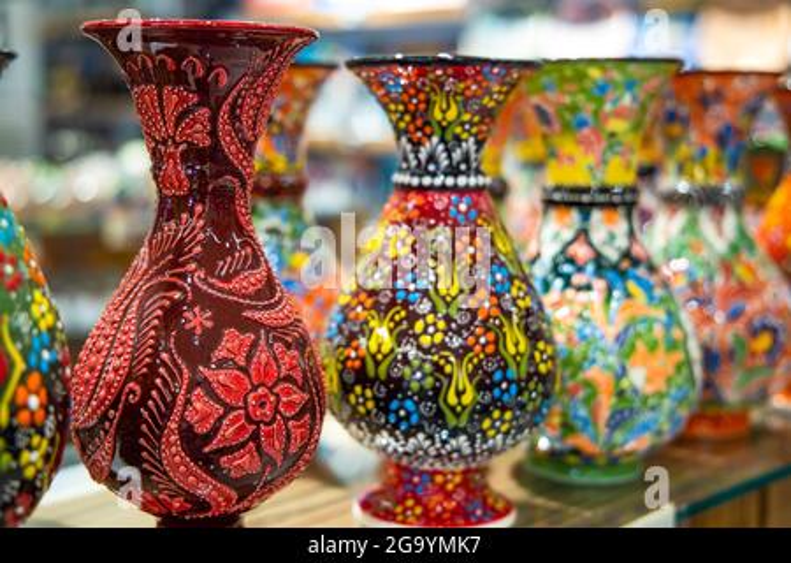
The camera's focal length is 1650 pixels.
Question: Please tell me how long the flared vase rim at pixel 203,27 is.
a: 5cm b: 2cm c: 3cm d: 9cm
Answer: d

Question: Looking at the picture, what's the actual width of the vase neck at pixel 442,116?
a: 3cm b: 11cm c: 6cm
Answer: c

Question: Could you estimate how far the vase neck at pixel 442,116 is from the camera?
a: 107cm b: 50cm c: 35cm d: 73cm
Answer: d

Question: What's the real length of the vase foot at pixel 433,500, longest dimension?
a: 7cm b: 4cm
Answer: a

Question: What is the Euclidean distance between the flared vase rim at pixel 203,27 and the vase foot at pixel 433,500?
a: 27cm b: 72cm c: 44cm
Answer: a

